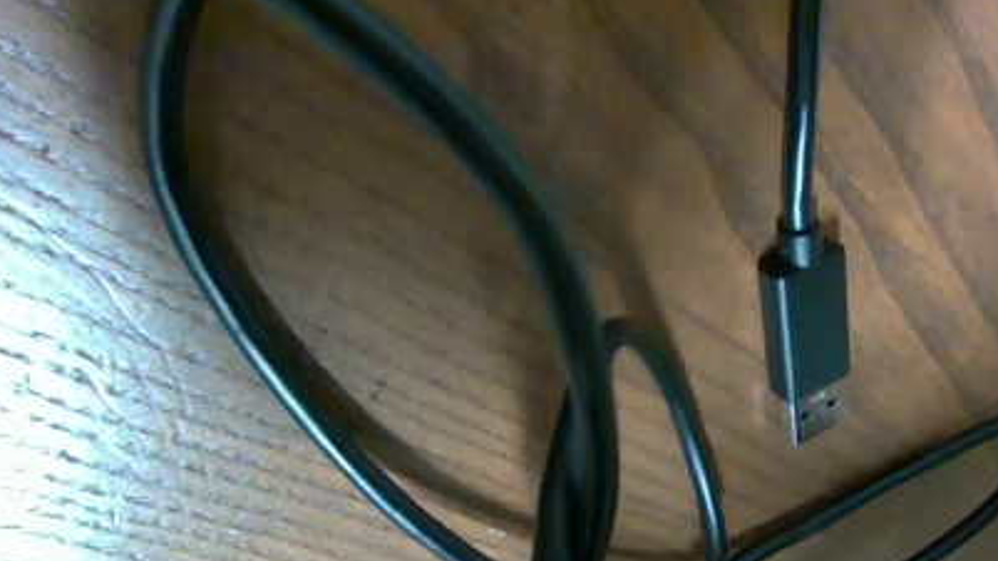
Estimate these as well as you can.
Edge to edge, the small plug at column 798, row 266 spans 1.6 centimetres.
Seen from the camera, the small plug at column 798, row 266 lies at a depth of 13.6 centimetres.
